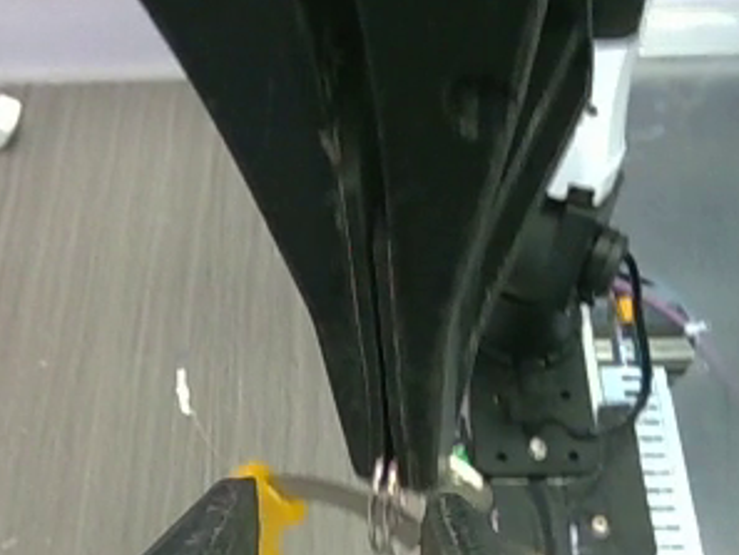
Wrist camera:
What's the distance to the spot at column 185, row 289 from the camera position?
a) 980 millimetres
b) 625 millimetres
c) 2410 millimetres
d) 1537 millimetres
b) 625 millimetres
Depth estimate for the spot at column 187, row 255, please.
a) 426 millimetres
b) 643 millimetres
b) 643 millimetres
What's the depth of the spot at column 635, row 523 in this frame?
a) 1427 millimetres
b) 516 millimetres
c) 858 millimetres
b) 516 millimetres
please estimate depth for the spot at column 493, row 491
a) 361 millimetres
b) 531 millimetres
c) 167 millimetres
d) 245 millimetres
b) 531 millimetres
